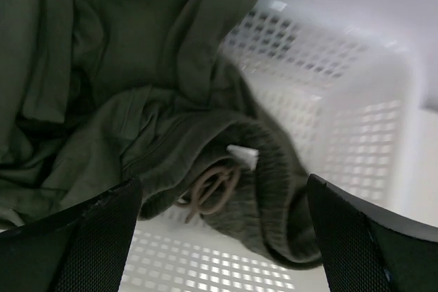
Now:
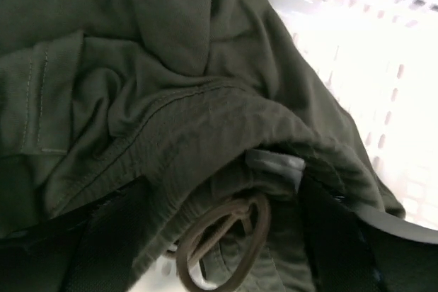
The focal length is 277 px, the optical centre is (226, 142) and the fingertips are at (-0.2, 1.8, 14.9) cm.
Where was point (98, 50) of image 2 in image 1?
[157, 93]
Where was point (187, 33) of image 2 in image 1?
[199, 87]
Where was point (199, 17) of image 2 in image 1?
[204, 80]
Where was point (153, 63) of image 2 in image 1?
[183, 99]
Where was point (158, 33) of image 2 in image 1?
[186, 86]
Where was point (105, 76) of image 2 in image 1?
[158, 105]
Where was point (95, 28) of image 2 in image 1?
[156, 83]
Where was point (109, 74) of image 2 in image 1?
[160, 104]
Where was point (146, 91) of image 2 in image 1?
[178, 111]
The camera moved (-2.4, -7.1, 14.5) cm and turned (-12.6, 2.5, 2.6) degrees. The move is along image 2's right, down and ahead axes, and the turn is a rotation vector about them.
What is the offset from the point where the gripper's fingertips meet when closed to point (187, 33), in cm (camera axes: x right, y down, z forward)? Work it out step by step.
Match in image 1: (199, 87)
Lens distortion: small, but the parallax is too slight for a reliable depth
Estimated depth ≈ 13.1 cm
Right of the camera = (x - centre x) · depth / focal length = (187 - 226) · 13.1 / 277 = -1.8 cm
Down from the camera = (y - centre y) · depth / focal length = (33 - 142) · 13.1 / 277 = -5.2 cm
Offset = (right, down, depth) - fingertips = (-1.8, -5.2, 13.1) - (-0.2, 1.8, 14.9) = (-1.6, -7.0, -1.8) cm
Between the fingers? no
